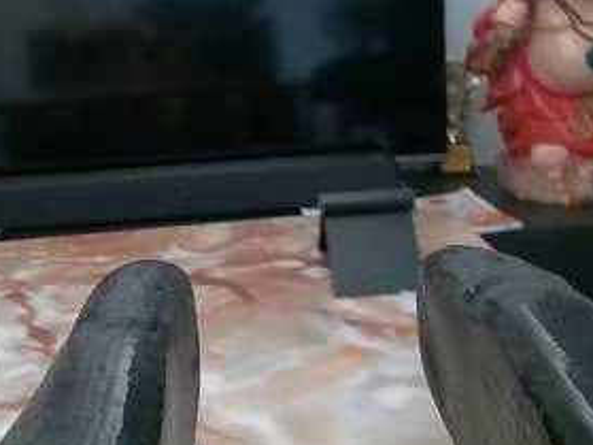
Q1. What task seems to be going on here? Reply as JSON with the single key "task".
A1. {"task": "reaching toward a grey object on a marbled surface with an open gripper"}

Q2. Identify the one closer to the camera: the red figurine at (585,64) or the spot at (81,350).
A2. the spot at (81,350)

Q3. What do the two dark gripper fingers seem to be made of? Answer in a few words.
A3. Rubber or soft plastic

Q4. What's the length of the vector from the spot at (81,350) to the spot at (560,169)?
A4. approx. 132 cm

Q5. Distance from the spot at (547,437) to the red figurine at (585,64)?
A5. approx. 134 cm

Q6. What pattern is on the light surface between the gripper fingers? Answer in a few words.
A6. Reddish-brown and white marbling

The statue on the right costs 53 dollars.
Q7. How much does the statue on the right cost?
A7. The statue on the right costs 53 dollars.

Q8. If you measured straight from the spot at (145,411) to the spot at (515,182) with a ruler, what would you get?
A8. approx. 136 cm

